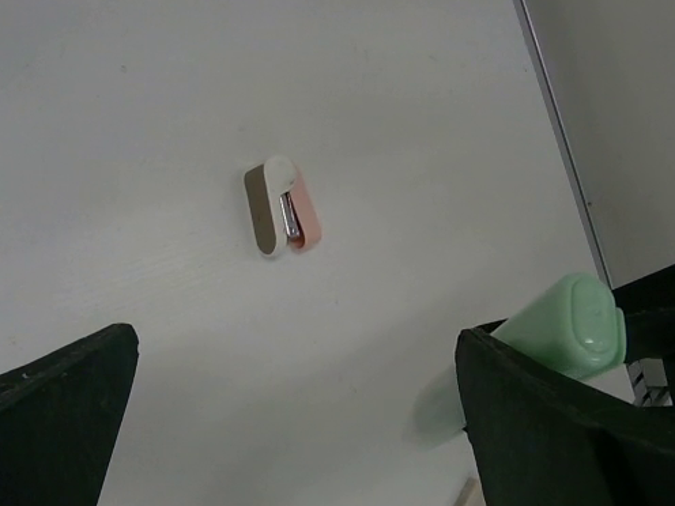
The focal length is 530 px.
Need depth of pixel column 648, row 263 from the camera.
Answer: 73.2 centimetres
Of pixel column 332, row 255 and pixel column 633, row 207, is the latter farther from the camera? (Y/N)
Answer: Y
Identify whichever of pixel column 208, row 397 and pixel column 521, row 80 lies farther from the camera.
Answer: pixel column 521, row 80
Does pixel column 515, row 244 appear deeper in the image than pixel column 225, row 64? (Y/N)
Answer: Y
